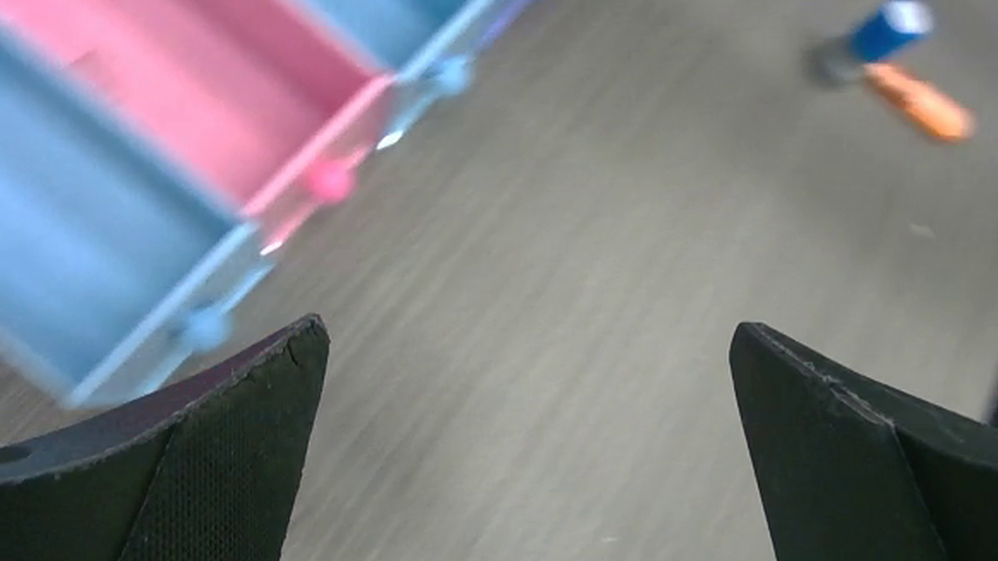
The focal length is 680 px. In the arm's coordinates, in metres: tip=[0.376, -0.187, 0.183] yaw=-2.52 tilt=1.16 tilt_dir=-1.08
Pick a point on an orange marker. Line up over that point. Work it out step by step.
Orange marker: at (938, 115)
Spot straight below the gripper: (428, 383)
Error right in the image: about 0.330 m
Error up in the image: about 0.181 m
Image right, in the arm's axes = (cos(yaw), sin(yaw)) = (cos(-2.52), sin(-2.52)) = (-0.813, -0.582)
Image up, in the arm's axes = (-sin(yaw), cos(yaw)) = (0.582, -0.813)
Move = error right * image right + error up * image up = 0.330 * (-0.813, -0.582) + 0.181 * (0.582, -0.813) = (-0.163, -0.339) m
Target = tip + move = (0.376, -0.187) + (-0.163, -0.339) = (0.213, -0.526) m
Length of the move = sqrt((-0.163)^2 + (-0.339)^2) = 0.376 m
Lined up already (within 0.02 m)? 0.376 >= 0.02, so no
